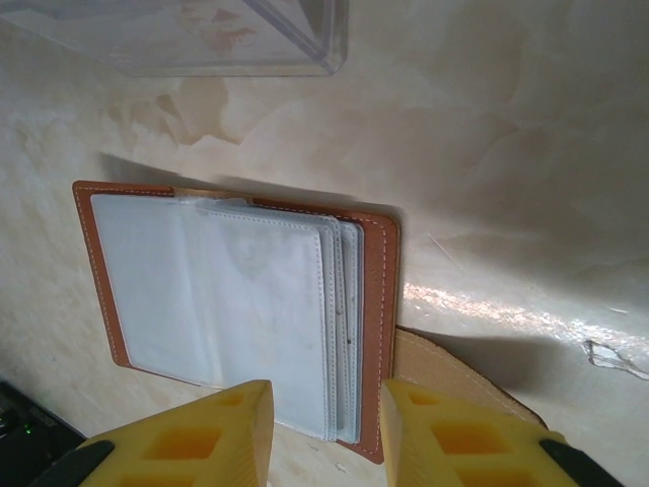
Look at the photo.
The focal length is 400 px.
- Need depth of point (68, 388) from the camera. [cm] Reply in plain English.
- The camera is 33.6 cm from point (68, 388).
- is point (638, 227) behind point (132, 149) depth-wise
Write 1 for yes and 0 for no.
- 0
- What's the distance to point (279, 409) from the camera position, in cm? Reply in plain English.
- About 17.4 cm from the camera.
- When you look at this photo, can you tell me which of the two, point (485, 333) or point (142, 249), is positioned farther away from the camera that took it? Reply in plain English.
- Point (142, 249) is more distant.
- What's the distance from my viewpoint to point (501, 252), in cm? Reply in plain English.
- Approximately 11.4 cm.
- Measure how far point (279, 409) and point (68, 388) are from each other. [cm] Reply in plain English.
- Looks like 26.0 cm.
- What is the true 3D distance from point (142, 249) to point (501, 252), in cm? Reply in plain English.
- Straight line: 15.0 cm.
